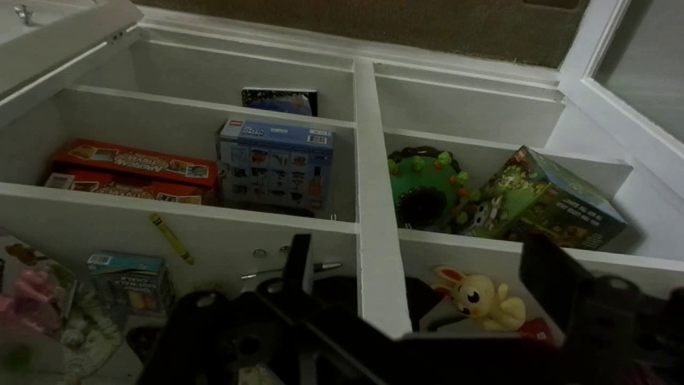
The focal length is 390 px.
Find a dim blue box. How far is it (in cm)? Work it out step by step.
Location: (276, 155)
Opposite edges: (220, 158), (330, 171)
Size in pixels = sqrt((330 - 220)**2 + (171 - 158)**2) = 111 px
Actual size ~ 19.1 cm
Distance = focal length * actual size / size in pixels = 390 * 19.1 / 111 = 67.1 cm
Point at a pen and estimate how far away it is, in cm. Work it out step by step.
Location: (155, 220)
Opposite edges: (151, 214), (192, 264)
Size in pixels = sqrt((192 - 151)**2 + (264 - 214)**2) = 65 px
Actual size ~ 8.4 cm
Distance = focal length * actual size / size in pixels = 390 * 8.4 / 65 = 50.4 cm
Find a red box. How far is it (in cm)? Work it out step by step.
Location: (72, 179)
Opposite edges: (49, 176), (212, 195)
Size in pixels = sqrt((212 - 49)**2 + (195 - 176)**2) = 164 px
Actual size ~ 26.9 cm
Distance = focal length * actual size / size in pixels = 390 * 26.9 / 164 = 64.0 cm
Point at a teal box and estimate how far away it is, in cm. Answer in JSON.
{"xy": [129, 277], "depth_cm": 48.7}
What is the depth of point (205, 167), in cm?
72.8
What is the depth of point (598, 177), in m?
0.74
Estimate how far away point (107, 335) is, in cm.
54.0
